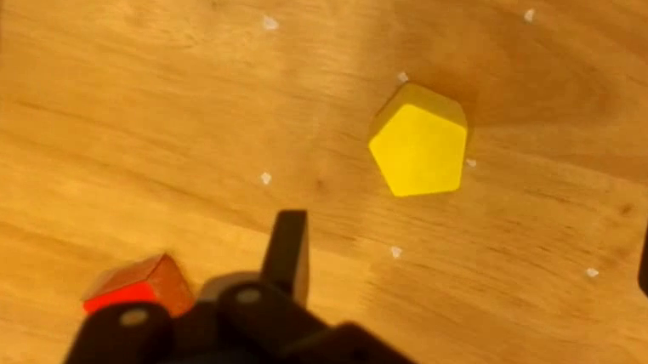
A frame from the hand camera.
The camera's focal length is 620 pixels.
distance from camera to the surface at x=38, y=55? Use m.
0.292 meters
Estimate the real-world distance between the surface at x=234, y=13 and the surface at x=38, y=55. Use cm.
9.4 centimeters
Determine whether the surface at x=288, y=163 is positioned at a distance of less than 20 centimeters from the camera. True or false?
false
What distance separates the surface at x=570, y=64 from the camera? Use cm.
25.5 centimeters
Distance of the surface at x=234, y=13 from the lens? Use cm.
27.1 centimeters
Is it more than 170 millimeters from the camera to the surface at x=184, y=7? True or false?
true
